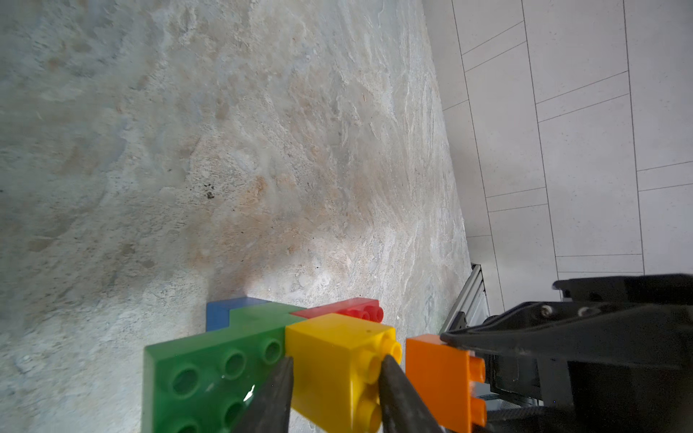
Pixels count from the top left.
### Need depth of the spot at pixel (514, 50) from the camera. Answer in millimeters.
514 millimeters

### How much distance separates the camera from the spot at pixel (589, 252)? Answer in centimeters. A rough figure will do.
53 centimeters

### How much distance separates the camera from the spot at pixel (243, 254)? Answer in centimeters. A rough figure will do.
19 centimeters

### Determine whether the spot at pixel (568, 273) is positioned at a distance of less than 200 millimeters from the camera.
no

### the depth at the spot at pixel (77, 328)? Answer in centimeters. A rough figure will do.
12 centimeters

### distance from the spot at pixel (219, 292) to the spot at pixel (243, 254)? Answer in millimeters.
31 millimeters

